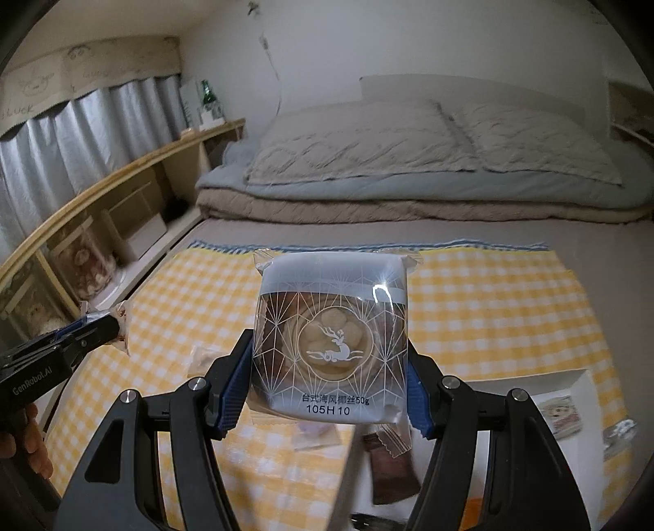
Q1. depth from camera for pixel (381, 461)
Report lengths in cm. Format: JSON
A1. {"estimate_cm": 20.6}

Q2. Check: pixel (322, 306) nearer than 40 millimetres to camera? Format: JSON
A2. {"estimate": false}

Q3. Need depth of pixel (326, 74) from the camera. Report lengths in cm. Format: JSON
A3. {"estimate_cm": 80.6}

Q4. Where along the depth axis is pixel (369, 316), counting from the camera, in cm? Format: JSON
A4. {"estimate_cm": 9.8}

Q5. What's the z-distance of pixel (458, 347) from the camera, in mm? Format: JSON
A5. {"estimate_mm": 307}

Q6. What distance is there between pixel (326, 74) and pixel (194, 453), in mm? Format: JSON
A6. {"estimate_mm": 1129}

